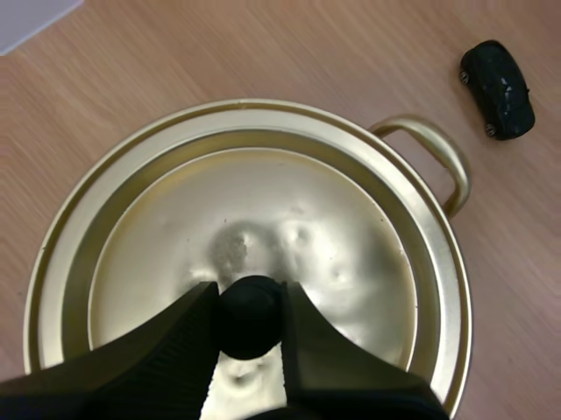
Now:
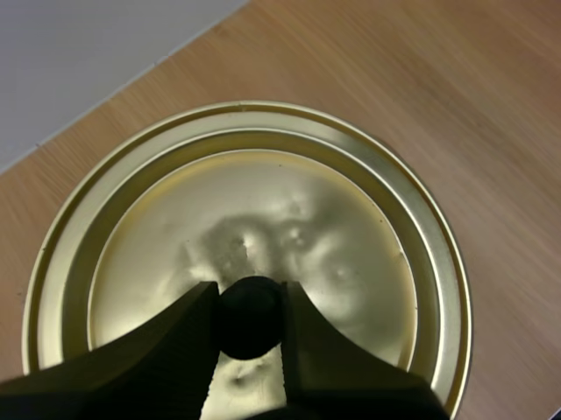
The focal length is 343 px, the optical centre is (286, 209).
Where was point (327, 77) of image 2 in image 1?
[326, 27]
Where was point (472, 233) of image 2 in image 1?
[507, 235]
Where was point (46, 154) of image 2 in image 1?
out of view
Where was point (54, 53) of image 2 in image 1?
out of view
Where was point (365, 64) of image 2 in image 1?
[374, 11]
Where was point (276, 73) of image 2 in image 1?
[257, 20]
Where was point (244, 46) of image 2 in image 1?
out of view
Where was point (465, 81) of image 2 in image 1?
[500, 39]
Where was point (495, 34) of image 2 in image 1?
out of view
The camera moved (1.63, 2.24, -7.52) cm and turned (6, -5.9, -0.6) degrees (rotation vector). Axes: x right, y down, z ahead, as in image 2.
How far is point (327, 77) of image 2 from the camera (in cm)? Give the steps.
In image 1: (326, 27)
Lens distortion: small
Without the rotation = (326, 27) rotated by (-6, 5.9, 0.6) degrees = (361, 69)
Parallax in x = 361 - 327 = 34 px
Pixels from centre = 361 - 286 = 75 px
Depth = (focal length * move right - pixels from centre * move ahead) / parallax = (343 * 1.63 - 75 * (-7.52)) / 34 = (559.09 - (-564)) / 34 = 1123.09 / 34 = 33.0 cm
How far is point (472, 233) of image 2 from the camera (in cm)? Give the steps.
In image 1: (507, 235)
Lens distortion: small
Without the rotation = (507, 235) rotated by (-6, 5.9, 0.6) degrees = (564, 278)
Parallax in x = 564 - 472 = 92 px
Pixels from centre = 564 - 286 = 278 px
Depth = (focal length * move right - pixels from centre * move ahead) / parallax = (343 * 1.63 - 278 * (-7.52)) / 92 = (559.09 - (-2090.56)) / 92 = 2649.65 / 92 = 28.8 cm
